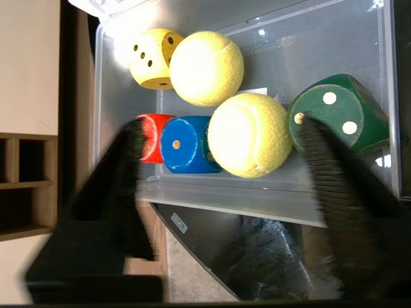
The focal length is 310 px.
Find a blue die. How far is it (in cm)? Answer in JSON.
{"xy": [185, 145], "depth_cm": 26.0}
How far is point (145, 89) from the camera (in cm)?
34.4
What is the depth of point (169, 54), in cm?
29.3
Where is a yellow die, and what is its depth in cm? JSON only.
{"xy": [149, 58], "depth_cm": 29.6}
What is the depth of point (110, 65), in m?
0.323
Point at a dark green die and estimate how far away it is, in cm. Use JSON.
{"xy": [341, 114], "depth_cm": 18.1}
